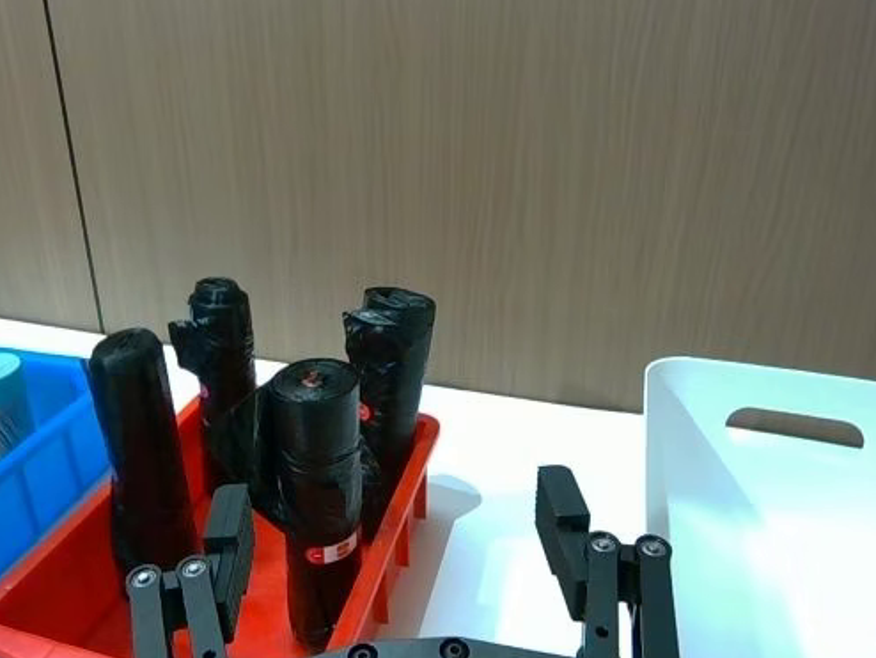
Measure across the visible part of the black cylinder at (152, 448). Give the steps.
Physical span ≈ 3.6 cm
Edge pixels: (109, 455), (177, 445)
Apparent span = sqrt((177 - 109)^2 + (455 - 445)^2) = 69 px
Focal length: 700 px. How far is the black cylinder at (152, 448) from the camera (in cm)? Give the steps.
Depth = focal length * physical span / apparent span = 700 * 3.6 / 69 = 36.5 cm
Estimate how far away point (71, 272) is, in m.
0.748
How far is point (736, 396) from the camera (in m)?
0.448
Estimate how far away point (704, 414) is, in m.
0.456
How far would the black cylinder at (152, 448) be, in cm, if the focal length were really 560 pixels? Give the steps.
Depth = focal length * physical span / apparent span = 560 * 3.6 / 69 = 29.2 cm
